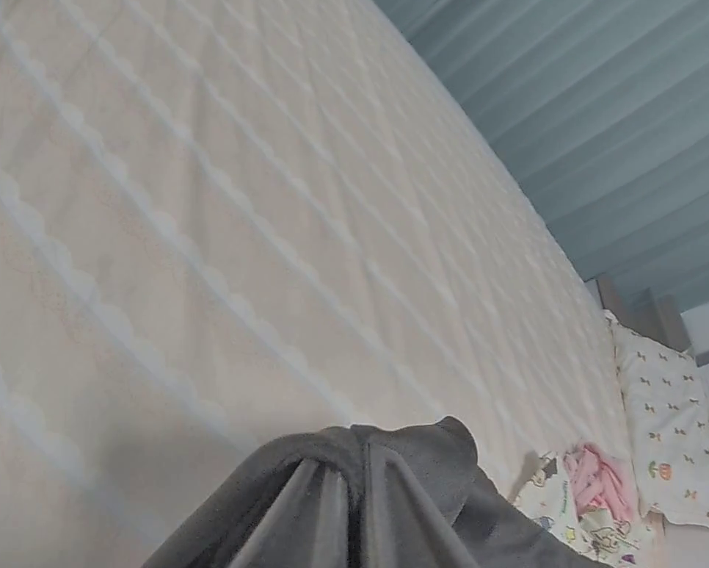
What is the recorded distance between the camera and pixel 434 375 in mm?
413

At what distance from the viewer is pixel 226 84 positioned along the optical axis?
36.2 centimetres

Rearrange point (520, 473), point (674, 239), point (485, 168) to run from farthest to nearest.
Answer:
1. point (674, 239)
2. point (485, 168)
3. point (520, 473)

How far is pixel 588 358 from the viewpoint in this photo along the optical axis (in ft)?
2.893

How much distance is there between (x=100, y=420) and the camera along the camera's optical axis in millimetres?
186

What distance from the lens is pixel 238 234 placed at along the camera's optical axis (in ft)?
0.999

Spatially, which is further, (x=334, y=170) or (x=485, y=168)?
(x=485, y=168)

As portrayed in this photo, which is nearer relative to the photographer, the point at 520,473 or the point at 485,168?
the point at 520,473

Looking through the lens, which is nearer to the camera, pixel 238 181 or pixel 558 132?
pixel 238 181

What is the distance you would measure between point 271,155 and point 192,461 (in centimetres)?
28.5

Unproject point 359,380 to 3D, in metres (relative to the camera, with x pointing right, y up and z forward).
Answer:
(0.004, -0.085, 0.334)

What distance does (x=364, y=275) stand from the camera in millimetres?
395

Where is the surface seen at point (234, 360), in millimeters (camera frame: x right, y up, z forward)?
(-84, -54, 261)

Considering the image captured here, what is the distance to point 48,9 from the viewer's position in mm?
232

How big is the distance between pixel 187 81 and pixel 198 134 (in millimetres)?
68

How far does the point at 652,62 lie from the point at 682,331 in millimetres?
1067

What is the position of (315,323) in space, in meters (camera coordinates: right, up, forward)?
(-0.033, -0.034, 0.326)

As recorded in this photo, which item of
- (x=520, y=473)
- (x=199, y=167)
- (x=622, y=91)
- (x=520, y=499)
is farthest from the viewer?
(x=622, y=91)

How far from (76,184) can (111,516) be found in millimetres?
209

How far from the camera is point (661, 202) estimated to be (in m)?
1.192

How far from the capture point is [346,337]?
13.55 inches

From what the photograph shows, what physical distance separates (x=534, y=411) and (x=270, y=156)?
52.6 centimetres

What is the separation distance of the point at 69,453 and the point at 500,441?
455 mm
